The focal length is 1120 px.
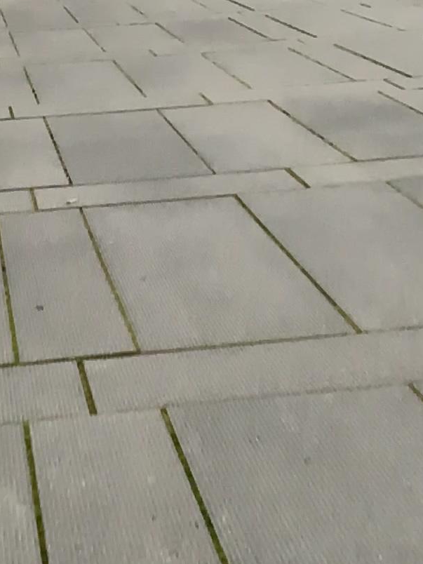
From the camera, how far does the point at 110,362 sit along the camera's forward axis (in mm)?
3579

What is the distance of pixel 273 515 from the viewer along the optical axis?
2.74 m

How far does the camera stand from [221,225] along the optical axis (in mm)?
4877

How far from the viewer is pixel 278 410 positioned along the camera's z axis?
3269mm

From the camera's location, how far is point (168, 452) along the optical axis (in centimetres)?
303
